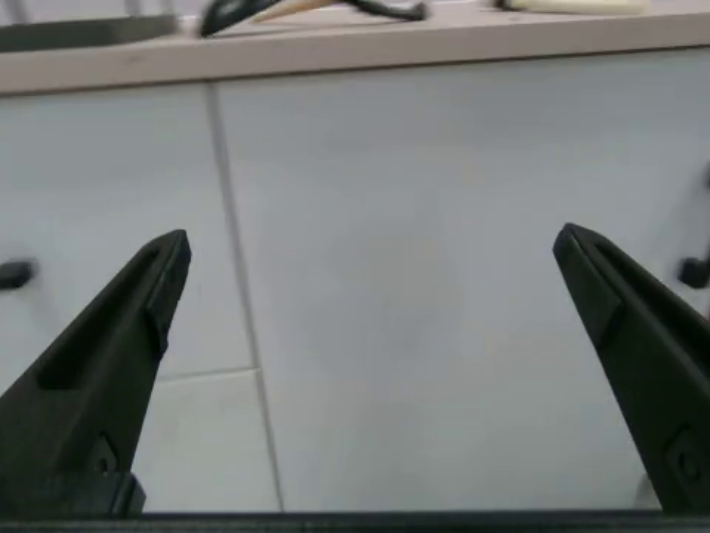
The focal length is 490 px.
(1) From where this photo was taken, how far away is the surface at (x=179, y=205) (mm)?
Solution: Around 297 millimetres.
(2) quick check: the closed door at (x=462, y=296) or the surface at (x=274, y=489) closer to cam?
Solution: The closed door at (x=462, y=296) is in front.
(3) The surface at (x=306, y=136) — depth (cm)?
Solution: Depth: 29.0 centimetres.
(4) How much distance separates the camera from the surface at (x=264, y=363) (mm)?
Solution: Roughly 361 millimetres.
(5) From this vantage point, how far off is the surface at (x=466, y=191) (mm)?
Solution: Around 327 millimetres.
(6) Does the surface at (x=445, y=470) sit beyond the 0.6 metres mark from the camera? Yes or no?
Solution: no
